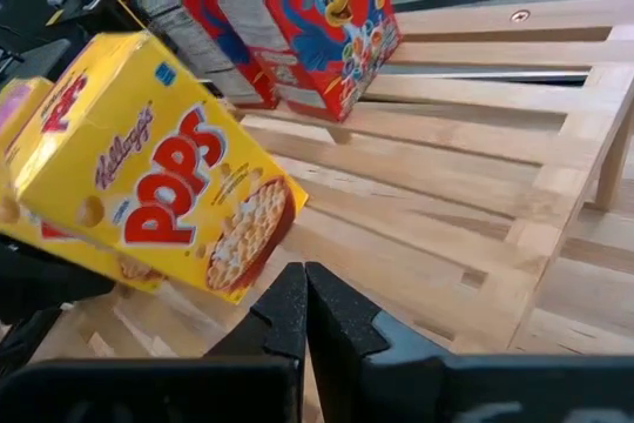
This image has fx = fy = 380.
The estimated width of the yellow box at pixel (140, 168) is 2.7 in.
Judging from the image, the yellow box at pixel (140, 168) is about 4.6 in long.
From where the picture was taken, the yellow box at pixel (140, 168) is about 5.3 in away.
